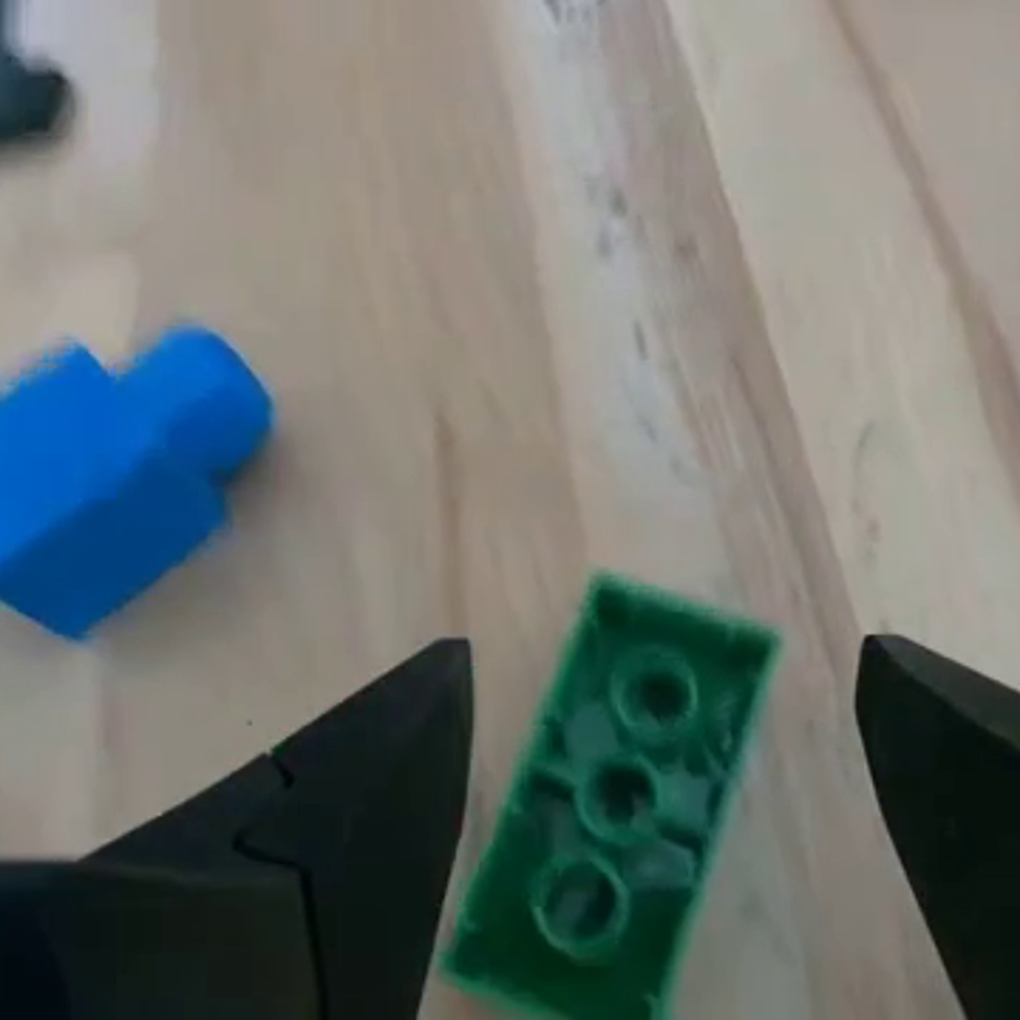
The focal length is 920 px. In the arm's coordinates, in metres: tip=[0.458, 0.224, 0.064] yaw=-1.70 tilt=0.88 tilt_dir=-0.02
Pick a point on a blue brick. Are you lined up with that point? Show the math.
Blue brick: pixel (63, 491)
Where the gripper would land if it went straight down: (677, 781)
Gap right in the picture ~ -0.099 m
Gap up in the picture ~ 0.042 m
Picture right, in the arm's axes = (cos(yaw), sin(yaw)) = (cos(-1.70), sin(-1.70)) = (-0.129, -0.992)
Picture up, in the arm's axes = (-sin(yaw), cos(yaw)) = (0.992, -0.129)
Move = gap right * picture right + gap up * picture up = -0.099 * (-0.129, -0.992) + 0.042 * (0.992, -0.129) = (0.054, 0.093) m
Goal = tip + move = (0.458, 0.224) + (0.054, 0.093) = (0.512, 0.317) m
Length of the move = sqrt(0.054**2 + 0.093**2) = 0.108 m
Lined up (within 0.02 m)? 0.108 >= 0.02, so no
